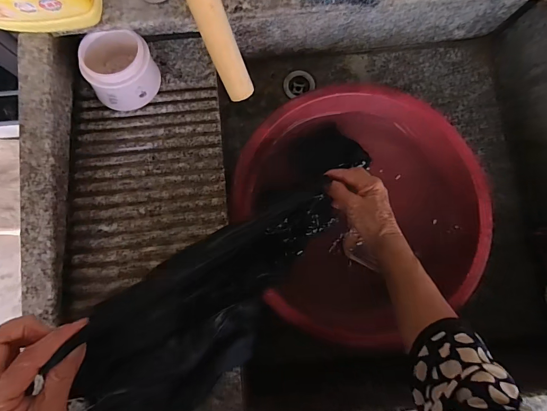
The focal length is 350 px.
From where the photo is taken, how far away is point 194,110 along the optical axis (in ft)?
1.738

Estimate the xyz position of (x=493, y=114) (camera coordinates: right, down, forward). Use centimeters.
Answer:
(41.0, -17.2, 68.4)

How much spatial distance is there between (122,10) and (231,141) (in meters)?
0.273

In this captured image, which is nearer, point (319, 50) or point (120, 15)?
point (120, 15)

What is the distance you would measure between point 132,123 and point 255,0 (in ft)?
0.815

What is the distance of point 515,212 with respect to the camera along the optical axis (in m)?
0.649

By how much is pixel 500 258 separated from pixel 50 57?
0.785 m

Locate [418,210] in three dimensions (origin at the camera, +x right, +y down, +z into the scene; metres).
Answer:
(0.232, 0.006, 0.590)

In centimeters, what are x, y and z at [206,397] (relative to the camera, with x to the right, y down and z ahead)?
(-8.1, 22.7, 42.9)

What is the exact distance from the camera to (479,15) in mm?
612

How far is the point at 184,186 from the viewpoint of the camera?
49.7cm

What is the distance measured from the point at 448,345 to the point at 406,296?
0.200 ft

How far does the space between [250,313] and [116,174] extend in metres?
0.270

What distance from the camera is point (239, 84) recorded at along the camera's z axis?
0.974 feet

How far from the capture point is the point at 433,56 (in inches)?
27.17

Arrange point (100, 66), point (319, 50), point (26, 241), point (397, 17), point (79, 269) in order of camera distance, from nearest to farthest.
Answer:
point (26, 241) < point (79, 269) < point (100, 66) < point (397, 17) < point (319, 50)

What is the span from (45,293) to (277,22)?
1.668ft

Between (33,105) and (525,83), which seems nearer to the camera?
(33,105)

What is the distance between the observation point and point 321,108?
0.537 m

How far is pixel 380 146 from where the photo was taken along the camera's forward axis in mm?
607

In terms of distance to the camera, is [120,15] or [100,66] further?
[100,66]

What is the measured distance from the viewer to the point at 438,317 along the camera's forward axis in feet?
1.232

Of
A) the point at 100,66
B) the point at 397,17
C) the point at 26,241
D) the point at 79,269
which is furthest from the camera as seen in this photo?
the point at 397,17
